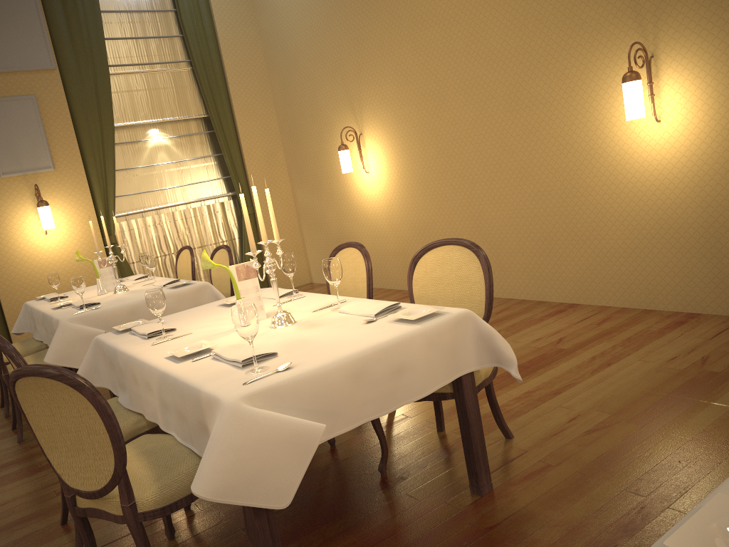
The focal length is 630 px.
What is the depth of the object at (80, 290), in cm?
426.6
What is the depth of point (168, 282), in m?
4.832
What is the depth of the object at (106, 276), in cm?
507.4
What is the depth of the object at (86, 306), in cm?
448.8
